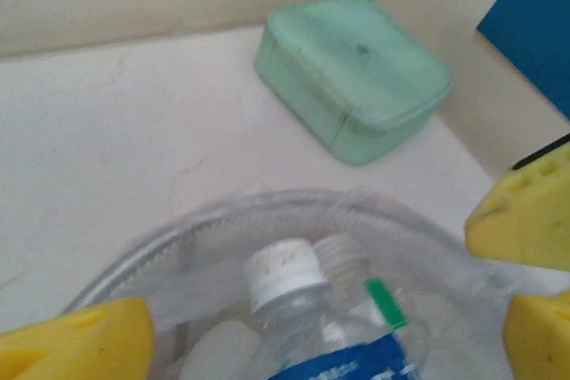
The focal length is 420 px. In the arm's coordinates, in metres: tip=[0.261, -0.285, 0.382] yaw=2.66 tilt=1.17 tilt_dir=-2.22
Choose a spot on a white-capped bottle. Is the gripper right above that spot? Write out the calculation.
White-capped bottle: pixel (300, 335)
Going straight down, the gripper lands at: (268, 375)
Offset right in the picture ≈ 0.012 m
Offset up in the picture ≈ 0.016 m
Picture right, in the arm's axes = (cos(yaw), sin(yaw)) = (cos(2.66), sin(2.66)) = (-0.886, 0.463)
Picture up, in the arm's axes = (-sin(yaw), cos(yaw)) = (-0.463, -0.886)
Move = offset right · picture right + offset up · picture up = 0.012 · (-0.886, 0.463) + 0.016 · (-0.463, -0.886) = (-0.018, -0.009) m
New position = tip + move = (0.261, -0.285) + (-0.018, -0.009) = (0.243, -0.294) m
Distance to move = √((-0.018)² + (-0.009)²) = 0.02012 m
Lined up (within 0.02 m)? 0.02012 ≥ 0.02, so no
